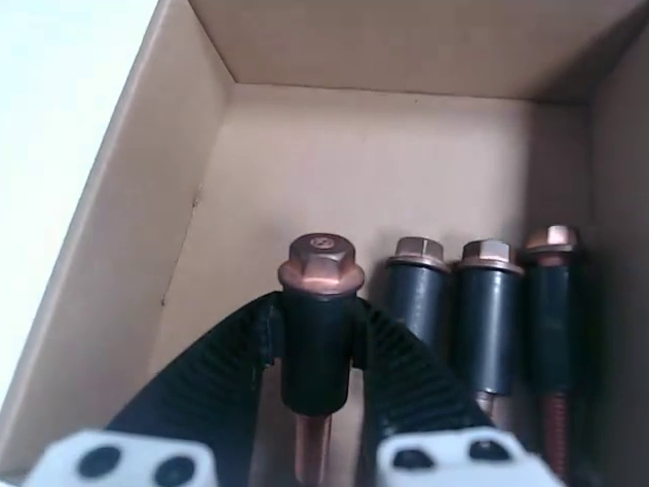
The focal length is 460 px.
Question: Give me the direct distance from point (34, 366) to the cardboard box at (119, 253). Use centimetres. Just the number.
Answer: 4.0

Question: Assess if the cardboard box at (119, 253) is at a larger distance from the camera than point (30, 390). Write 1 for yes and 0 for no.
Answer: 1

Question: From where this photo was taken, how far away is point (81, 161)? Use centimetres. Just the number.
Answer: 20.3

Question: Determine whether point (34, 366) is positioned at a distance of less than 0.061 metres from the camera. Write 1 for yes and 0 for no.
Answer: 0

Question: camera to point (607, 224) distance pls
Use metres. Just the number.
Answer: 0.136

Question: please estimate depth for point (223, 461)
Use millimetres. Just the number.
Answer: 77

